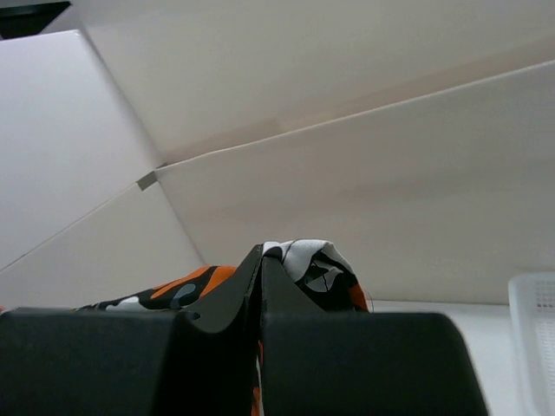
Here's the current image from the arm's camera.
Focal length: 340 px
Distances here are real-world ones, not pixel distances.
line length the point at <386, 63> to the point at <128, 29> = 27.1 in.
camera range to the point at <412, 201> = 29.6 in.
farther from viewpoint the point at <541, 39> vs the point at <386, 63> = The point at <386, 63>.
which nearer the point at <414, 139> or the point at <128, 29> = The point at <414, 139>.
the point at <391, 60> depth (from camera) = 25.4 in.
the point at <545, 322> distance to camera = 28.3 in.
